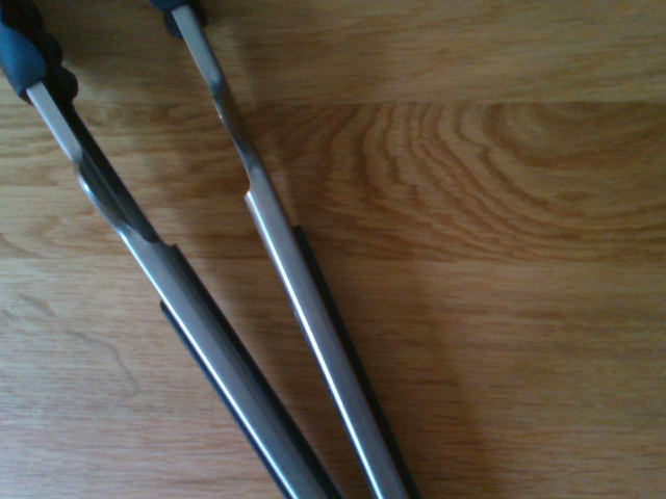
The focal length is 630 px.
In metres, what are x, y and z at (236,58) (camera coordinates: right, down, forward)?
(-0.032, -0.060, 0.205)

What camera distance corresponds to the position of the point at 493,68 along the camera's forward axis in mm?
202

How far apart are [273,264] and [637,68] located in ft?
0.426

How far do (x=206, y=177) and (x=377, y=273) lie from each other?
6.3cm

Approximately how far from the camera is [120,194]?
0.178 m

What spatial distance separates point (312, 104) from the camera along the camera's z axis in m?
0.204

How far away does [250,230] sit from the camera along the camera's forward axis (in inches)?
8.02

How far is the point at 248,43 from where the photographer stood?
0.673 feet

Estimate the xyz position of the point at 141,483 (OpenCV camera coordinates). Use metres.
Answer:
(-0.062, 0.077, 0.203)

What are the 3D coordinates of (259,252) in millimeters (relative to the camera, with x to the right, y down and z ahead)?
(-24, 3, 204)

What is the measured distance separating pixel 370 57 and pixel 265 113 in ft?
0.126

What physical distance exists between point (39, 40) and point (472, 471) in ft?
0.587

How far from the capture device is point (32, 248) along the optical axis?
8.08 inches

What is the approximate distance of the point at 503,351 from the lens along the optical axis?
200 mm

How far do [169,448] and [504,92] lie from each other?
0.512 feet

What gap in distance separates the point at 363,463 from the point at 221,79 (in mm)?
124

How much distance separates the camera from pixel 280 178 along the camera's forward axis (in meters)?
0.203

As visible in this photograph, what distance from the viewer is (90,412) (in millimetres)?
204
